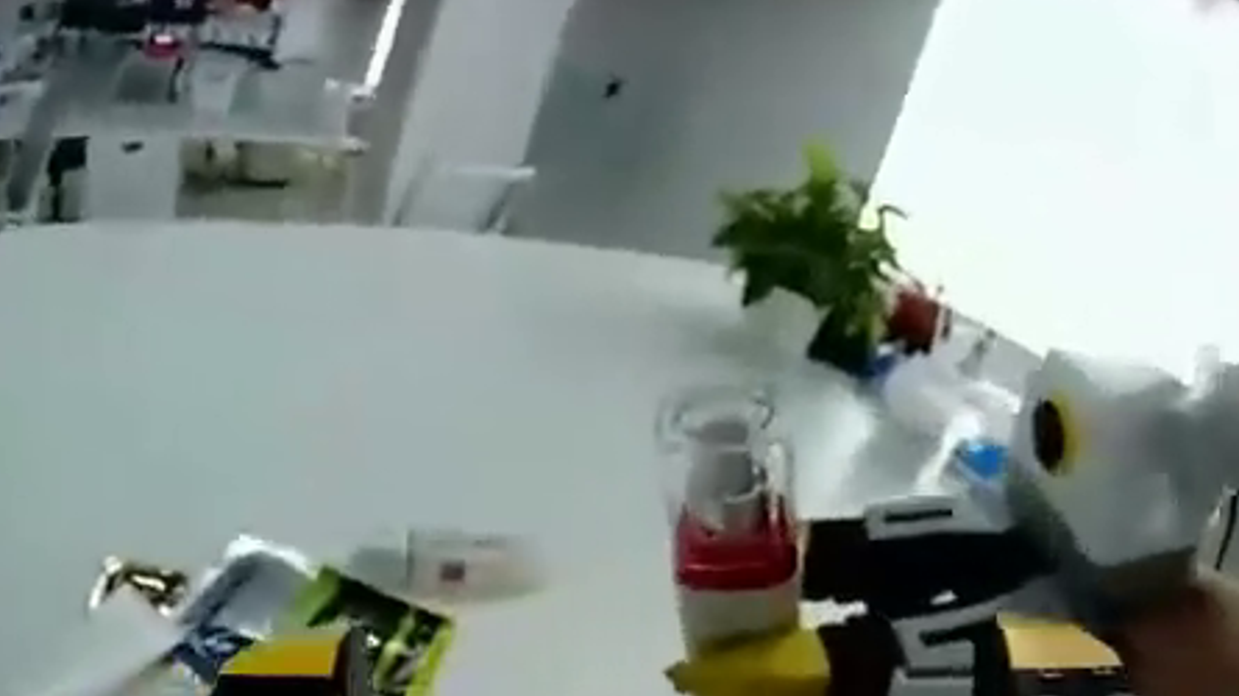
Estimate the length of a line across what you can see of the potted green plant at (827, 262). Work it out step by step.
True size ≈ 34.3 cm
Edge pixels: (742, 190), (886, 313)
Apparent size = sqrt((886 - 742)^2 + (313 - 190)^2) = 189 px
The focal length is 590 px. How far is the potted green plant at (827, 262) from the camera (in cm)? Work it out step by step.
Distance from the camera = focal length * true size / apparent size = 590 * 34.3 / 189 = 107.1 cm
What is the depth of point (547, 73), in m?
2.632
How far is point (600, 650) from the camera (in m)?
0.354
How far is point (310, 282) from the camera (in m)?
0.718
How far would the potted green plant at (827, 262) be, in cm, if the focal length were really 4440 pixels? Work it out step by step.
Distance from the camera = focal length * true size / apparent size = 4440 * 34.3 / 189 = 805.8 cm
